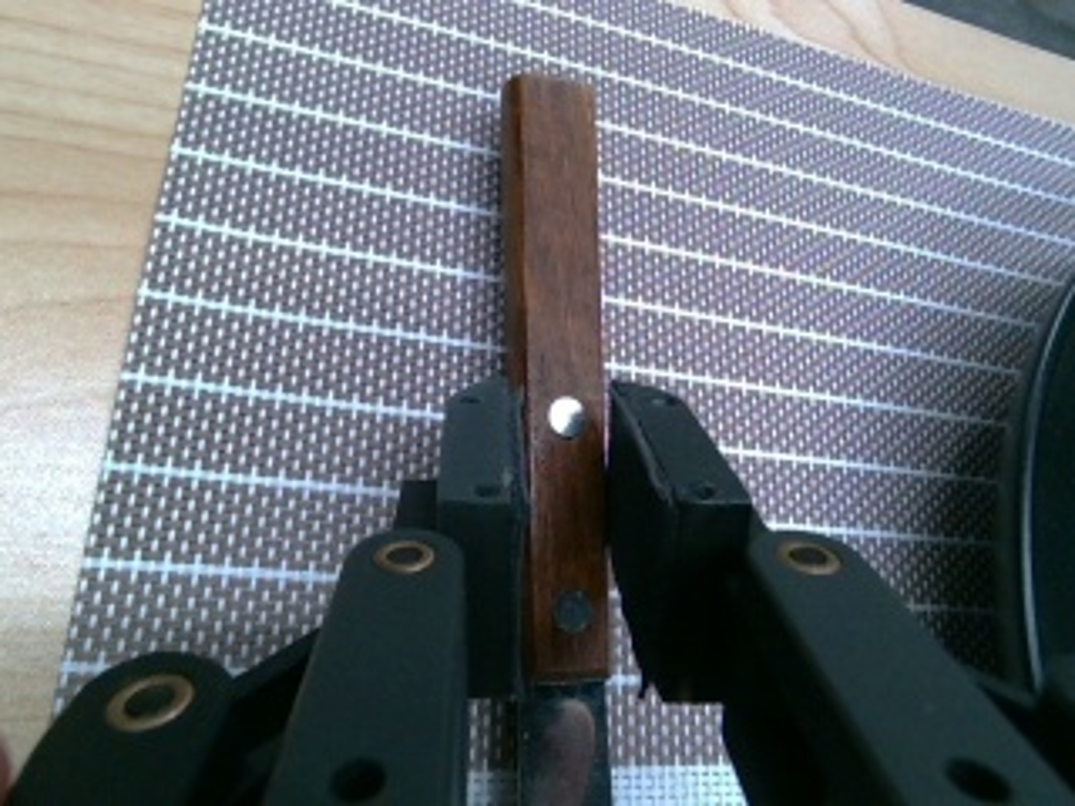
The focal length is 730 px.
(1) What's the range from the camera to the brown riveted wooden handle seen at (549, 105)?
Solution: 4.3 inches
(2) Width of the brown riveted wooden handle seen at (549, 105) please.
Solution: 0.5 inches
